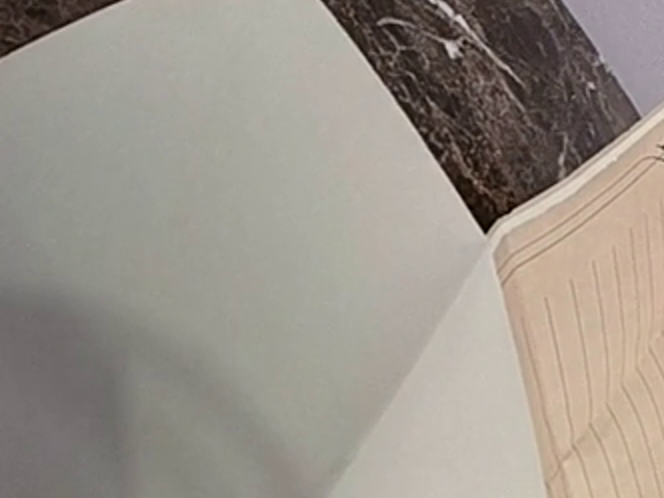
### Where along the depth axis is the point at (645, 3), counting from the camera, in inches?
Approx. 12.8 inches

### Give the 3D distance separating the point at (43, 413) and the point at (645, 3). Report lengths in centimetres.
Approx. 34.8 centimetres

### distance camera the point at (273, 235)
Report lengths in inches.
Approx. 5.5 inches

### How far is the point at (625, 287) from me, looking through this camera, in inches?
Approx. 9.4 inches

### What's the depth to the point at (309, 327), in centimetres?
Approx. 14.3 centimetres

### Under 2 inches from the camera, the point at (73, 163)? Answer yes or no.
No

